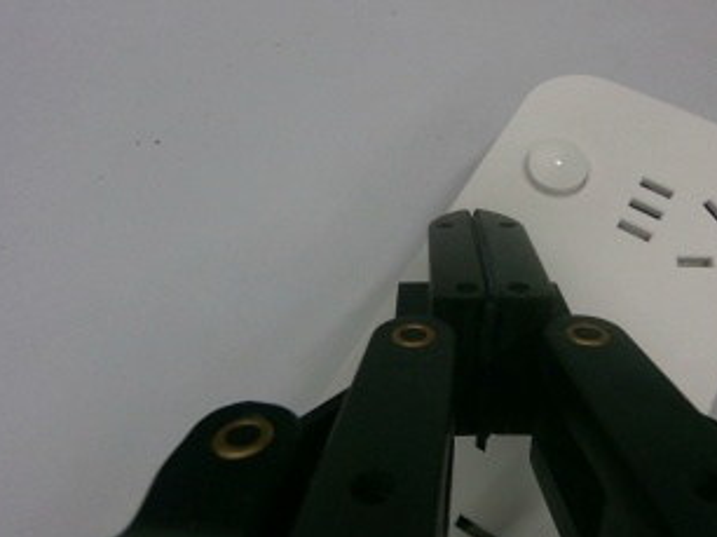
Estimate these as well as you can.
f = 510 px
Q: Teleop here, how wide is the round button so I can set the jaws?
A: 0.015 metres
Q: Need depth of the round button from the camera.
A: Roughly 0.123 metres from the viewpoint.
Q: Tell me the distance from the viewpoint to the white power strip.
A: Maybe 0.113 metres.
